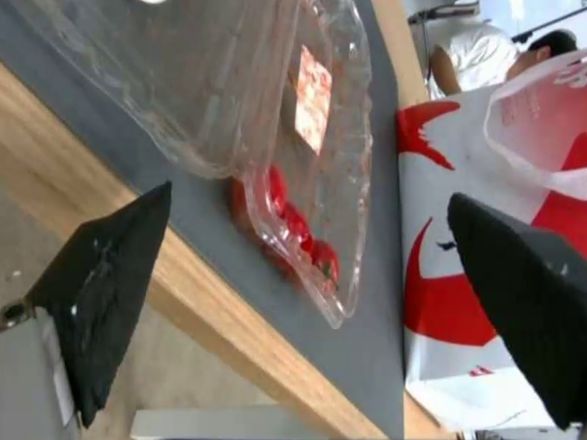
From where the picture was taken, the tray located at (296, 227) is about 163mm away.
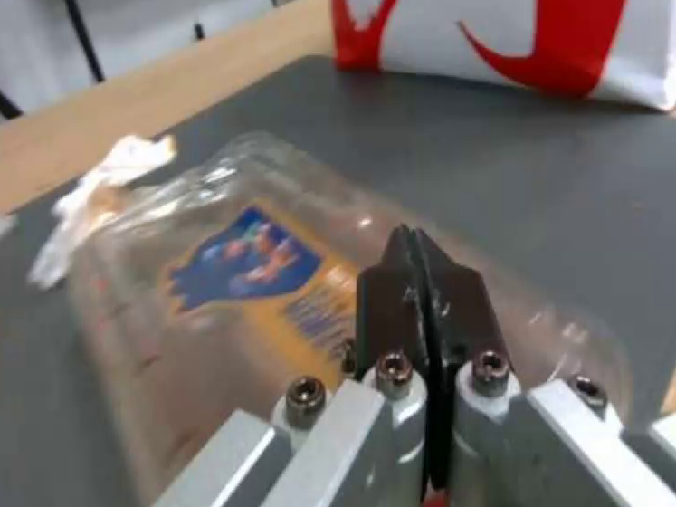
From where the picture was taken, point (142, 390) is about 180mm away.
